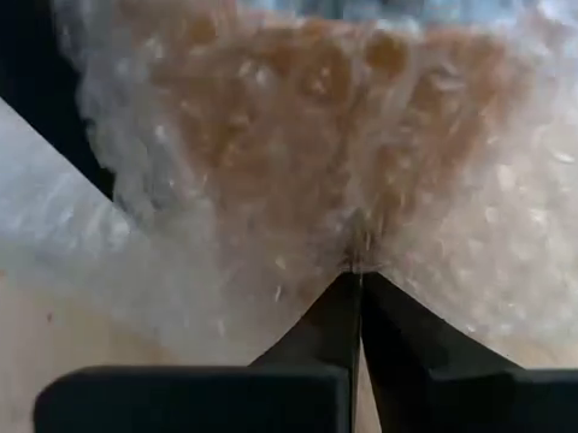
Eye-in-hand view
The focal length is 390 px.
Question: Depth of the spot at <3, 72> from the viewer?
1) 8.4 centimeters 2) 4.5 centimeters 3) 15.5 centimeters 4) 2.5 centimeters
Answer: 1) 8.4 centimeters

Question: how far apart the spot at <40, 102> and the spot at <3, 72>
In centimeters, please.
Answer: 0.8 centimeters.

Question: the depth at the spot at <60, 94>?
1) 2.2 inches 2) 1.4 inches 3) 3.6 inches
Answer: 3) 3.6 inches

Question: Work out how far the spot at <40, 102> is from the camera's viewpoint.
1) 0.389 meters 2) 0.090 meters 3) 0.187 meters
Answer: 2) 0.090 meters

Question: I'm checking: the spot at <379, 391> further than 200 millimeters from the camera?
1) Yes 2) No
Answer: 2) No

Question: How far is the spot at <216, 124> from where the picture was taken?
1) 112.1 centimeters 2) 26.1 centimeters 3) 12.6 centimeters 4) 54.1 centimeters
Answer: 3) 12.6 centimeters

